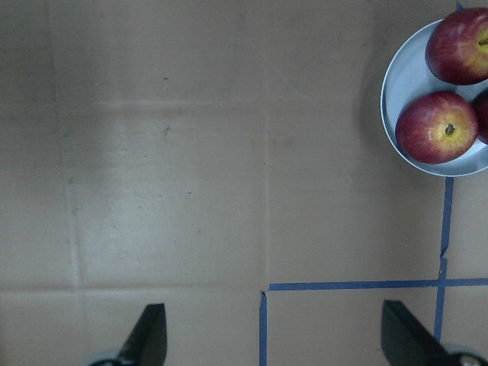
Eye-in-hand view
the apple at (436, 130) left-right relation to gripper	right
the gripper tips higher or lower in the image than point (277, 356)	higher
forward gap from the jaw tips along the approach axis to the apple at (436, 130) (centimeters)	21.9
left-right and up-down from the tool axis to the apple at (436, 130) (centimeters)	18.4 to the right, then 9.2 up
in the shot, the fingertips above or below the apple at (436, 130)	below
